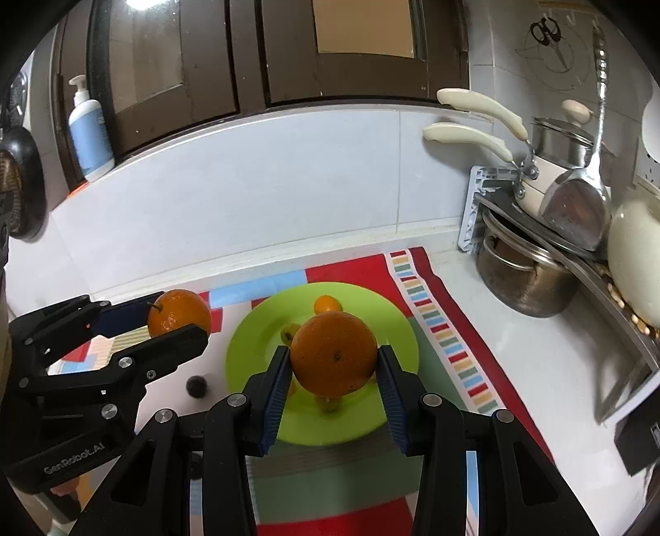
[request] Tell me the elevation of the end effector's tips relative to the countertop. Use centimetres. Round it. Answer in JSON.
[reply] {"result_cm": 14}
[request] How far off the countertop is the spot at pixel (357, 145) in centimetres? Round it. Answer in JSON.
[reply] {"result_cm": 19}
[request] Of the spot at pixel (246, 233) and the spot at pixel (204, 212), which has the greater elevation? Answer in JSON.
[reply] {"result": "spot at pixel (204, 212)"}
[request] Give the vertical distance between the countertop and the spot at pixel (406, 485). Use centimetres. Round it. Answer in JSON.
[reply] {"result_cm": 0}
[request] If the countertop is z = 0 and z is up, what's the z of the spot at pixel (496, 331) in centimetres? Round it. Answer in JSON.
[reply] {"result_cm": 0}
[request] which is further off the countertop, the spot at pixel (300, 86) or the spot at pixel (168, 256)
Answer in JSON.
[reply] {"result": "spot at pixel (300, 86)"}
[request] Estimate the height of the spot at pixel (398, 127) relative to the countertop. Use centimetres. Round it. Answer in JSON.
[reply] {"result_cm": 22}
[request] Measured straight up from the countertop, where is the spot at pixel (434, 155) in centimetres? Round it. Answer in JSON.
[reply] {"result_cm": 17}
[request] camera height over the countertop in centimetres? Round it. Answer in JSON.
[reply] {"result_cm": 25}
